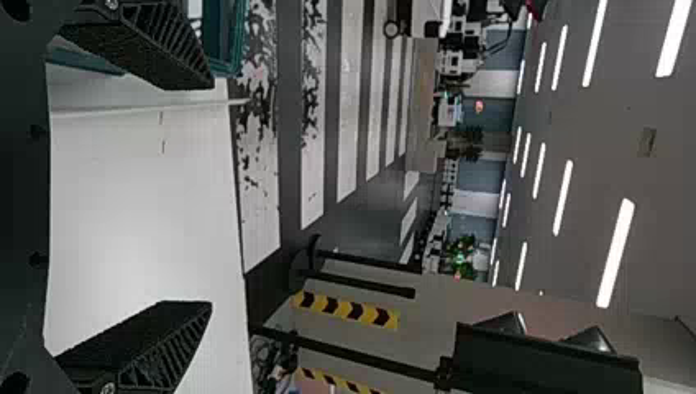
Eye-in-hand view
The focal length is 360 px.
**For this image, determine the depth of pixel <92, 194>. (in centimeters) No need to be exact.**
Close to 38 centimeters.

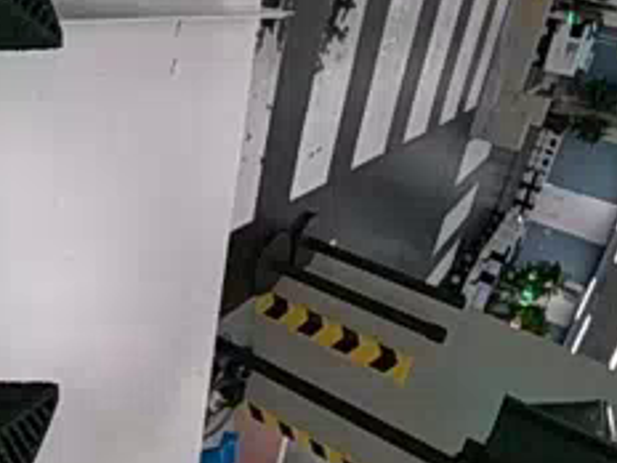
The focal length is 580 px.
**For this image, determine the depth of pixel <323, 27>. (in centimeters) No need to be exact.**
Close to 244 centimeters.

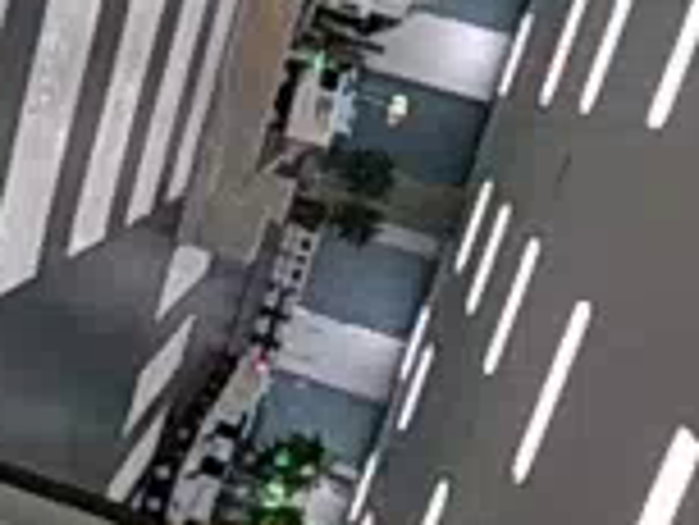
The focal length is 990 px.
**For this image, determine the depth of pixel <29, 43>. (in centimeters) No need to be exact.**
Close to 299 centimeters.

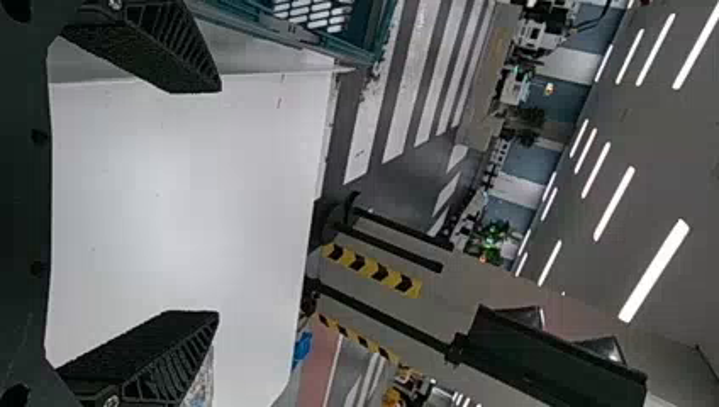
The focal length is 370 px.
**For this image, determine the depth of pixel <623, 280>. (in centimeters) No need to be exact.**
Close to 425 centimeters.

